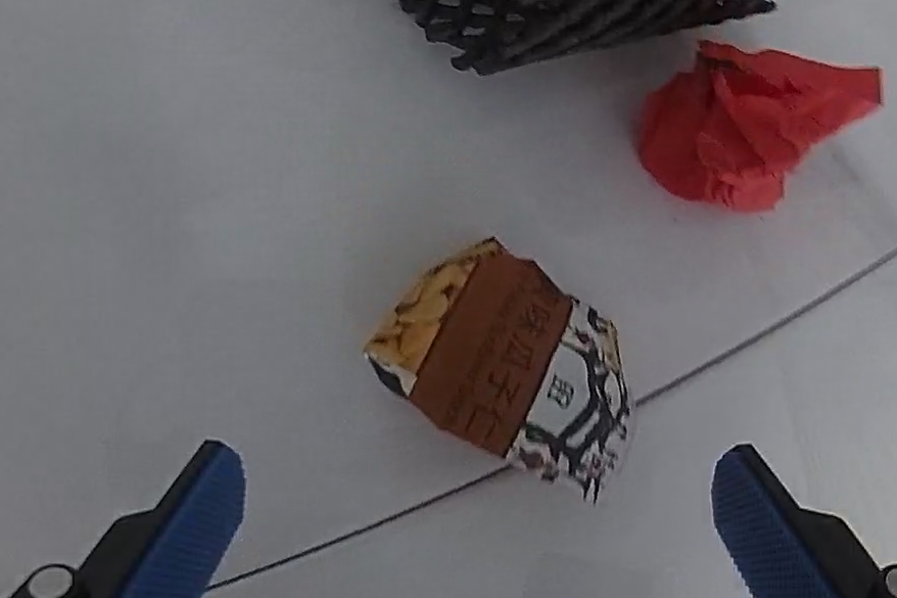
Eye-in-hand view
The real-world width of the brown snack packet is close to 41 mm.
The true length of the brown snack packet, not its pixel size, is 65 mm.
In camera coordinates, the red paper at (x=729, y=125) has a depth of 132 mm.
